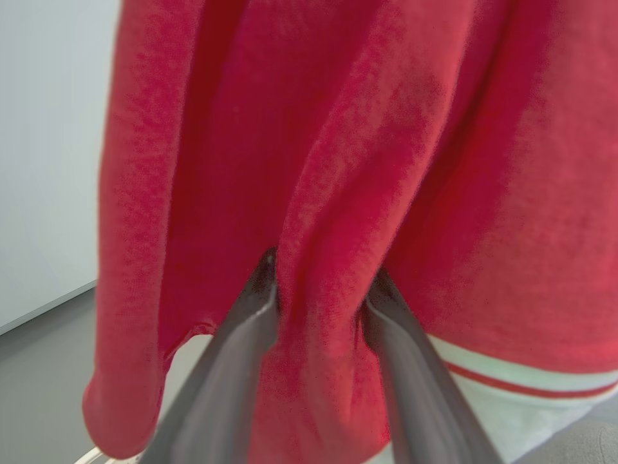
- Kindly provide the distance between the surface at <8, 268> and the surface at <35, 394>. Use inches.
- About 9.1 in, straight-line.
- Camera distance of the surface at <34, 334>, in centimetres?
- About 64.3 cm from the camera.
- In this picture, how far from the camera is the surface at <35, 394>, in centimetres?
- It's about 54.4 cm away.
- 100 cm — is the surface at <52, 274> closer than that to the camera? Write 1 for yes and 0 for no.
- 1
